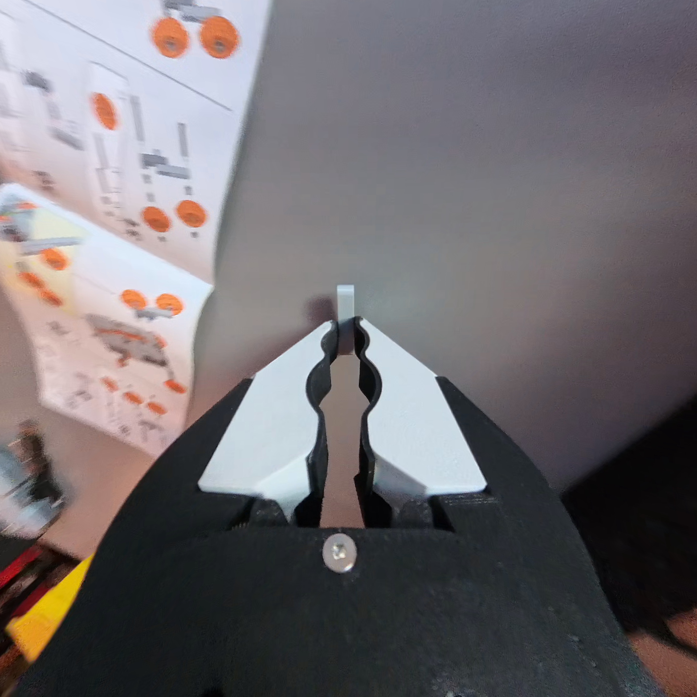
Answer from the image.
which is deeper the spot at (x=559, y=503) or the grey table @ (x=471, y=169) -> The grey table @ (x=471, y=169) is the farther one.
Give me the depth of the spot at (x=302, y=166). In cm, please. Round it. -> It's 13 centimeters away.
So how far away from us is the spot at (x=607, y=274) in this picture (cm)? Round it. -> Around 13 centimeters.
At what distance from the camera does the spot at (x=448, y=156) appear (cm)? Round it. -> Maybe 12 centimeters.
What is the depth value of the spot at (x=285, y=40) (cm)? Round it. -> 11 centimeters.
What distance separates the spot at (x=202, y=3) from the camera (cm)? Round it. -> Close to 11 centimeters.
Say the depth of the spot at (x=67, y=61). In cm, please. Round it. -> Approximately 13 centimeters.
